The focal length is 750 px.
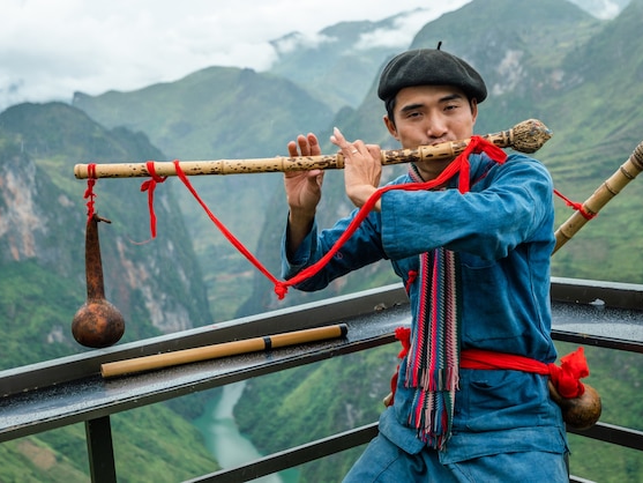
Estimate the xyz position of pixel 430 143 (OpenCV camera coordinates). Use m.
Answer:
(0.30, -0.27, 2.05)

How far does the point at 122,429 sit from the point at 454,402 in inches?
2140

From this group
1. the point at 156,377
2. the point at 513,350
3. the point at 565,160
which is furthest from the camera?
the point at 565,160

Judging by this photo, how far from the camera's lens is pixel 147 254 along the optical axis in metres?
78.3

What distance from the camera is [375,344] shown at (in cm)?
276

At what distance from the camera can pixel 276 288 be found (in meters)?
2.20

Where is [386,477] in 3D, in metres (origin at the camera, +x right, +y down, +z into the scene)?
(0.17, 0.63, 2.01)

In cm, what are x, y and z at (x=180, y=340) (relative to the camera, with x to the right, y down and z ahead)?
(-51, 36, 273)

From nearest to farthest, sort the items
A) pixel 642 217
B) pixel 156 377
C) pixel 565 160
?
pixel 156 377 < pixel 642 217 < pixel 565 160

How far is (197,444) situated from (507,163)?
56.0 m

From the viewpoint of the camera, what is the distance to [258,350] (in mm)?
2706

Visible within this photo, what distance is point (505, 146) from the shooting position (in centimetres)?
201

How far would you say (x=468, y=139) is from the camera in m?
2.01

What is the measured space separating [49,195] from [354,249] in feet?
237

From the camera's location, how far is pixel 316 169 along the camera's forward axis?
2191mm

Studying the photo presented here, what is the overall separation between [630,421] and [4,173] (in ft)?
180

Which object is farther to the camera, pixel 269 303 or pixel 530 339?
pixel 269 303

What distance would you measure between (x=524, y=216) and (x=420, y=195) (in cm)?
25

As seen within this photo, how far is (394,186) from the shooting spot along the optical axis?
1.89 meters

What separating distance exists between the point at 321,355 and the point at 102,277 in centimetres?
90

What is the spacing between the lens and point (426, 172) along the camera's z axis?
2.12 meters

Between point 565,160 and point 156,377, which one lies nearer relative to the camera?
point 156,377

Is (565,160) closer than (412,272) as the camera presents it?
No
